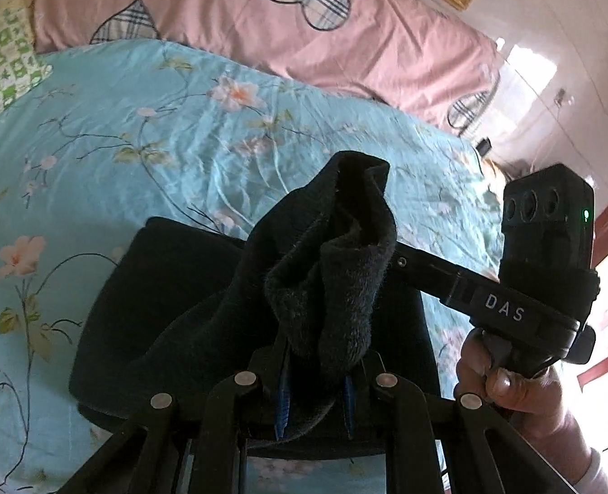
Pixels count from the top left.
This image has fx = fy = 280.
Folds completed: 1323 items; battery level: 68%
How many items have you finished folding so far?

I have finished folding 1323 items.

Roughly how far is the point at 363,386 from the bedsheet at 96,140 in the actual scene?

Somewhere around 40.5 cm.

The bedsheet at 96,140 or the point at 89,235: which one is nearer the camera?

The point at 89,235 is closer to the camera.

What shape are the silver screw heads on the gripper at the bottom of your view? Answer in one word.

Round

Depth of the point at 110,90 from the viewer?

Close to 33.8 cm.

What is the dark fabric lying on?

A bed with a floral sheet

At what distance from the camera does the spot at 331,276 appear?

8.3 cm or so.

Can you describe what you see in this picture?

A gripper holds up part of a dark piece of fabric over a blue floral sheet, with a hand gripping a black device marked DAS on the right and pink bedding behind.

